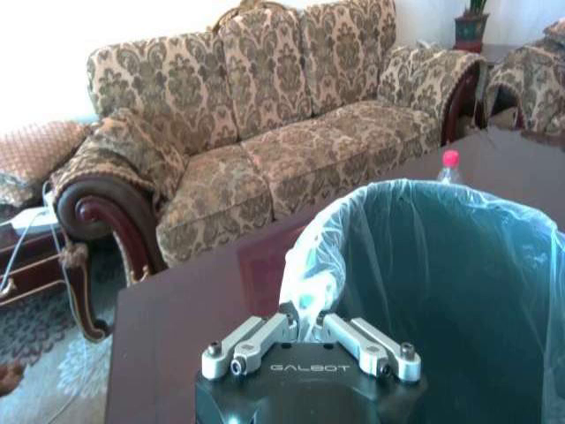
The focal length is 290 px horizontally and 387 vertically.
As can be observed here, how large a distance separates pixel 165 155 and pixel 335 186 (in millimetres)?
861

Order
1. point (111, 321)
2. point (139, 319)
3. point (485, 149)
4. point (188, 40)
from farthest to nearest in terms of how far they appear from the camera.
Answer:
point (188, 40) → point (111, 321) → point (485, 149) → point (139, 319)

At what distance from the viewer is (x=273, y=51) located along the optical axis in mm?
1844

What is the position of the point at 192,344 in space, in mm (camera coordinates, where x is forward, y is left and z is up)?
(676, 222, -232)

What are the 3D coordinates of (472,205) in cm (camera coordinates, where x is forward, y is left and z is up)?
(28.5, -18.6, 0.6)

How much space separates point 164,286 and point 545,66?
199.1 centimetres

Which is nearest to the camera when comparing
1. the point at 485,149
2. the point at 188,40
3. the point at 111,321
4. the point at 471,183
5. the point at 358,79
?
the point at 471,183

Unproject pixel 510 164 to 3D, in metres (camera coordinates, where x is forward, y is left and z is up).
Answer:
(1.081, -0.849, 0.139)

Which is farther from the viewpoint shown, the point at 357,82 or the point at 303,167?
the point at 357,82

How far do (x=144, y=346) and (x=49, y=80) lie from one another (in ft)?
5.51

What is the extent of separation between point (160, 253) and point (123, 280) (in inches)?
10.86

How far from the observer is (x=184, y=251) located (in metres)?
1.31

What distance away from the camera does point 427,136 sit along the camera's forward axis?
165.6cm

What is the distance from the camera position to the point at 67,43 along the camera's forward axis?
1.68m

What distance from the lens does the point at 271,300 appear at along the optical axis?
0.74 meters

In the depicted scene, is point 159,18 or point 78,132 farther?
point 159,18

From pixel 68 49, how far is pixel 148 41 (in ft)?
1.70

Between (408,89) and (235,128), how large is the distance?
114.6 cm

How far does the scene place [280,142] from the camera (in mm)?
1687

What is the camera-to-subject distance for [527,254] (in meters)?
0.26

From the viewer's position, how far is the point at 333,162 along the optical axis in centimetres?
147.1

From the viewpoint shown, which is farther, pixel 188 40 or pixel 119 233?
pixel 188 40

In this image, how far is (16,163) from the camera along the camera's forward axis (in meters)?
1.33
